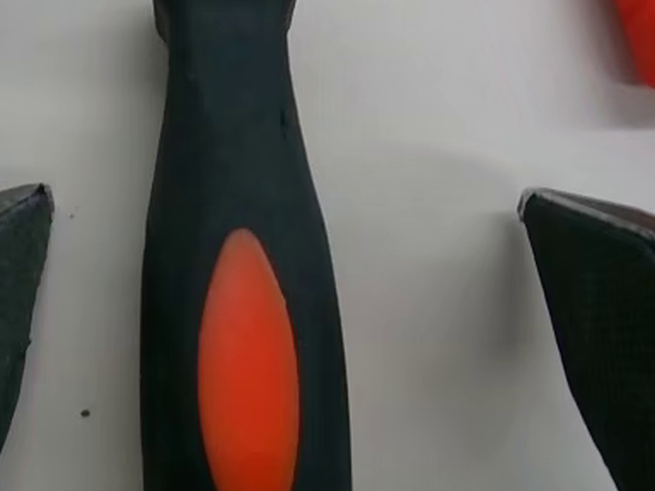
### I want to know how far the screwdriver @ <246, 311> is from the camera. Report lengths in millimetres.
around 80 mm

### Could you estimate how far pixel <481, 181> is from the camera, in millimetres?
around 110 mm

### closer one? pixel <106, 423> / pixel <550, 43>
pixel <106, 423>

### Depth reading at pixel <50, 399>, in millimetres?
around 91 mm

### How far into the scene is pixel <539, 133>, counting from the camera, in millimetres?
around 115 mm

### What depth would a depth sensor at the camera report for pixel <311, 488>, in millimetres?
around 79 mm

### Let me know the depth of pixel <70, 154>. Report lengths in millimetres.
around 101 mm

